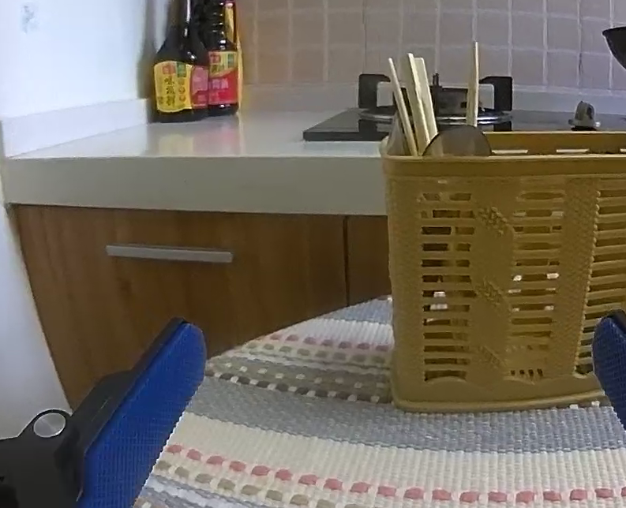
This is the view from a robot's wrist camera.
camera depth of pixel [380, 448] (cm): 23.9
the yellow slotted plastic utensil basket at pixel [549, 271] z-depth (cm): 21.5
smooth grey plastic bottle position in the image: Not in the image
farthest of pixel [549, 81] and pixel [534, 184]: pixel [549, 81]
